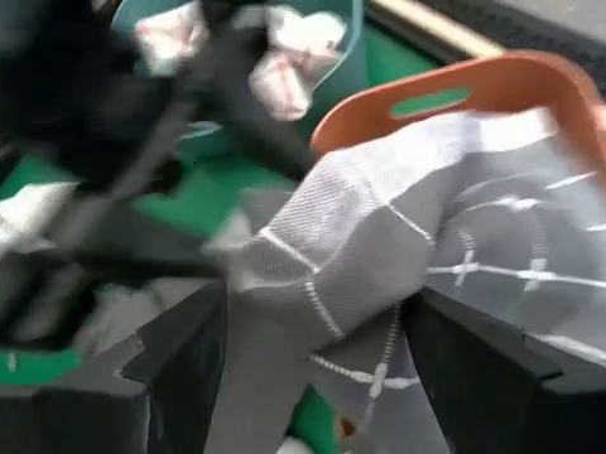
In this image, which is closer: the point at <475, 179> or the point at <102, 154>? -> the point at <475, 179>
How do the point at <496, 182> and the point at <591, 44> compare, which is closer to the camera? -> the point at <496, 182>
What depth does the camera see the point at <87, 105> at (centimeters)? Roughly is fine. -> approx. 15 cm
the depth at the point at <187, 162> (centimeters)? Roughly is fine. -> approx. 51 cm
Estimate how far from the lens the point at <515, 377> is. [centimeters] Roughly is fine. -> approx. 6 cm
